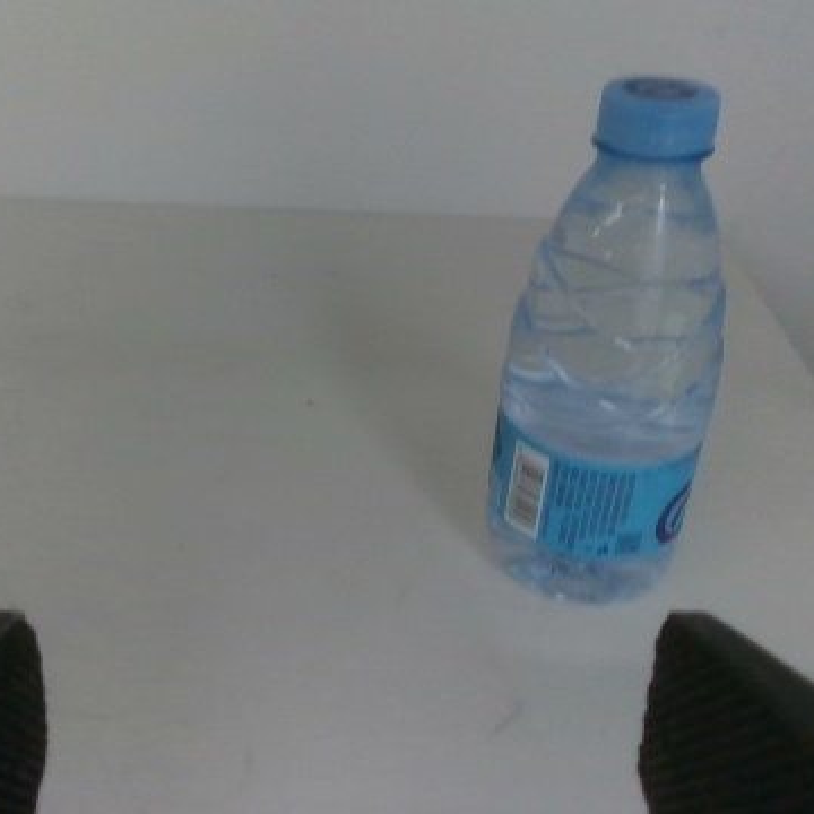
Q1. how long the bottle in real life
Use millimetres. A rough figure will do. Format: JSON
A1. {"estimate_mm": 166}

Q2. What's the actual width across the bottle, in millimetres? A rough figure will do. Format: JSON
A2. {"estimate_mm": 60}

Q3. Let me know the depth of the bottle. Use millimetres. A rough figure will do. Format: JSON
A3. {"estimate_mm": 296}

